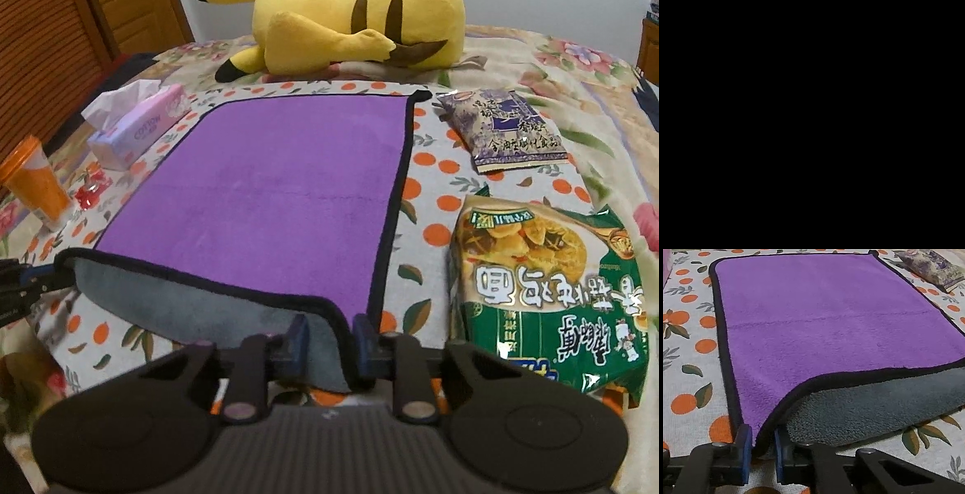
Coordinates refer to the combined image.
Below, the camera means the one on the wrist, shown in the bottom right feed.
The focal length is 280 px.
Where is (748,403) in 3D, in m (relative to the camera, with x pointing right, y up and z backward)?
(-0.048, -0.024, -0.203)

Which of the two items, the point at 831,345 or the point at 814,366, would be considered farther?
the point at 831,345

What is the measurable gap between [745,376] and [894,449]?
130mm

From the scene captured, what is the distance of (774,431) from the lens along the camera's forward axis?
13.4 centimetres

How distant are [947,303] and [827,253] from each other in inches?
8.65

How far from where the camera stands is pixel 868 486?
0.082m

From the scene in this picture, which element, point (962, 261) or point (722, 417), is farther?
point (962, 261)

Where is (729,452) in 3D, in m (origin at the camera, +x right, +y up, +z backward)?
(-0.032, -0.031, -0.100)

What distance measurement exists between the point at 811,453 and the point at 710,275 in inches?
12.80

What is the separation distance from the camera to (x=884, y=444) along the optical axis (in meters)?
0.199

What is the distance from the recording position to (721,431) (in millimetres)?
187

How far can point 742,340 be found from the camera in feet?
0.840

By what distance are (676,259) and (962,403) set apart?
1.477ft

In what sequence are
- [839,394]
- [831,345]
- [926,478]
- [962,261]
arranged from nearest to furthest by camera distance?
1. [926,478]
2. [839,394]
3. [831,345]
4. [962,261]

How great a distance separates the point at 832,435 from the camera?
17.6cm

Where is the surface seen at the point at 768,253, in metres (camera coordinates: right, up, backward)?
(-0.072, 0.202, -0.444)

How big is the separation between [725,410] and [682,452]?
0.046m

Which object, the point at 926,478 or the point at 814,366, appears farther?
the point at 814,366

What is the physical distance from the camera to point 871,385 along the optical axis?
0.199 m

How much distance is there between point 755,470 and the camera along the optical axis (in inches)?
6.68

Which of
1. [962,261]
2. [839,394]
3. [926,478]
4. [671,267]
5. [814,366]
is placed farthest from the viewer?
[962,261]

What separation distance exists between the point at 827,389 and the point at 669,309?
0.217 metres

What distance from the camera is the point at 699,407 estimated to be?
0.197 meters
